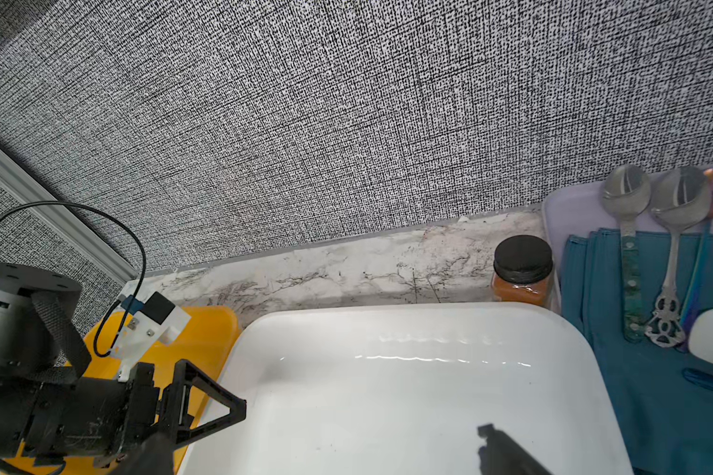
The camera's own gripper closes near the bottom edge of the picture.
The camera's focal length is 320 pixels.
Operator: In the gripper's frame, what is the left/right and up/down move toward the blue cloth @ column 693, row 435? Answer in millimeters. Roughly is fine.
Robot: 255 right; 104 down
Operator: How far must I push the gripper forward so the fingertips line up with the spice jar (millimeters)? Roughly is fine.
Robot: 184
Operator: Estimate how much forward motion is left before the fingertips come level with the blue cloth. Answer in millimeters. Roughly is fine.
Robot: 90
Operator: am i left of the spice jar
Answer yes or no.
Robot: Yes.
